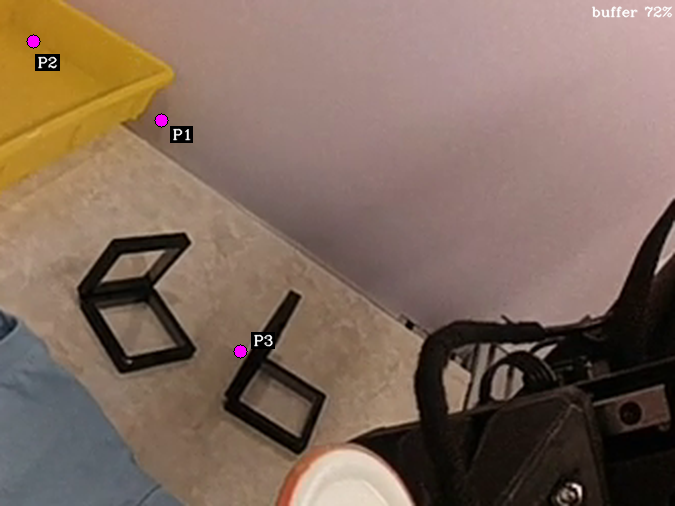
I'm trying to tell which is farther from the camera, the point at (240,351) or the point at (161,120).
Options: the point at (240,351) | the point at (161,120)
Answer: the point at (161,120)
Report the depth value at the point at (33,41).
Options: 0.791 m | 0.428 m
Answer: 0.791 m
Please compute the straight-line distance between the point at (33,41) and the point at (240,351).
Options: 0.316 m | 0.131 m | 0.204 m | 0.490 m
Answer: 0.490 m
